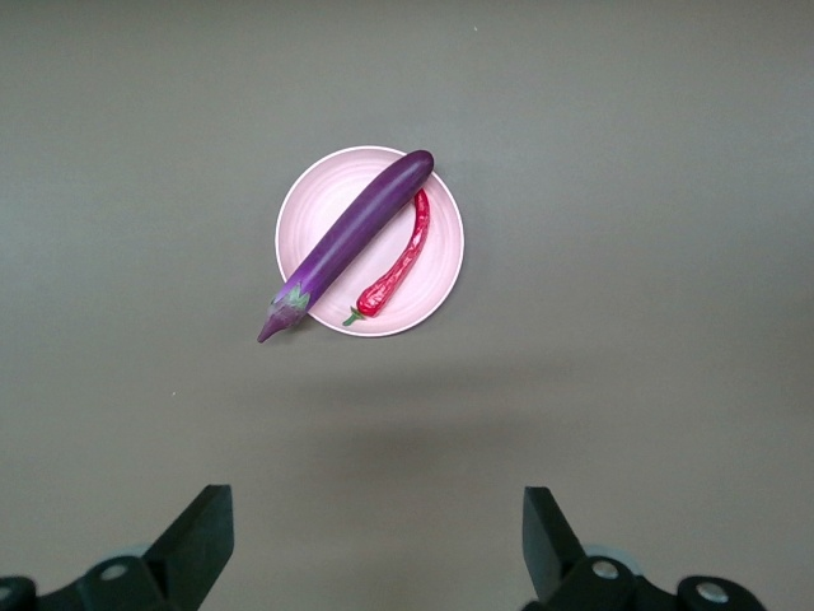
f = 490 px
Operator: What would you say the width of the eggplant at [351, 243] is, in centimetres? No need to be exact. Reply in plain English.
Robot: A gripper closing on the eggplant at [351, 243] needs an opening of about 4 cm.
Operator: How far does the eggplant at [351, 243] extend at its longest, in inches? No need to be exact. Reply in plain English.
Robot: The estimate for the length of the eggplant at [351, 243] is 10 in.
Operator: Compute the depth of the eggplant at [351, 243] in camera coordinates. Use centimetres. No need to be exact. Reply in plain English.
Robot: The distance between the lens and the eggplant at [351, 243] is 47 cm.
